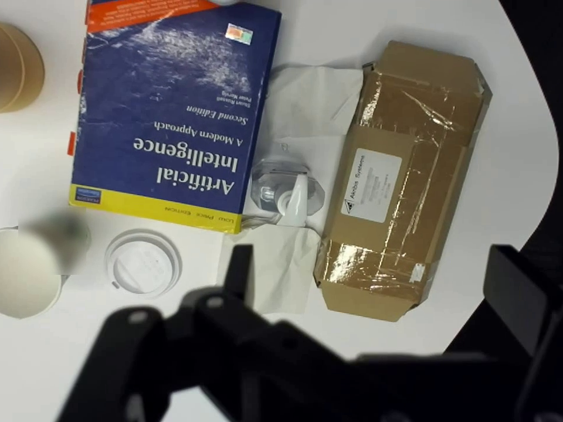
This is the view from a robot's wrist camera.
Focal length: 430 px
Query: What is the distance between the camera and the spot at pixel (446, 93)? Answer in centimetres. Number only.
Result: 45.3
Query: What is the distance between the white lid @ (142, 263) and the spot at pixel (376, 331), measured point to point? Answer in centimetres. Number only.
Result: 33.1
Query: how far the spot at pixel (408, 104) from the cardboard box @ (402, 181)
Answer in centimetres. Number only.
Result: 8.5
Query: What is the distance between the camera and the white lid @ (142, 263)? Answer in centimetres. Number only.
Result: 52.0
Query: Find which of the cardboard box @ (402, 181) and the spot at pixel (3, 276) lies farther from the camera.
Result: cardboard box @ (402, 181)
